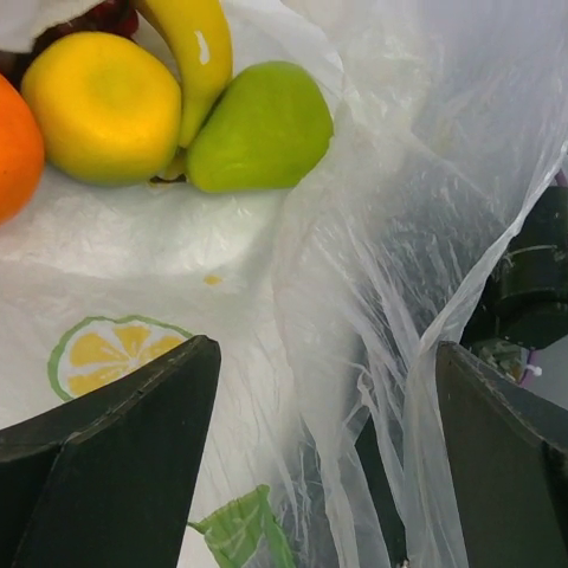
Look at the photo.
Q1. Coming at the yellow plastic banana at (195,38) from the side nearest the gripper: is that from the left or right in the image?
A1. right

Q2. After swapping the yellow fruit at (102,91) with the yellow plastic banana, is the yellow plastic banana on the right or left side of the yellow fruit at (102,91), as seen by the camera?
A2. left

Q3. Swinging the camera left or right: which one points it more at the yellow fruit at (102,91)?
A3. left

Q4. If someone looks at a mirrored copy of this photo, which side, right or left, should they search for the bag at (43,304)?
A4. right

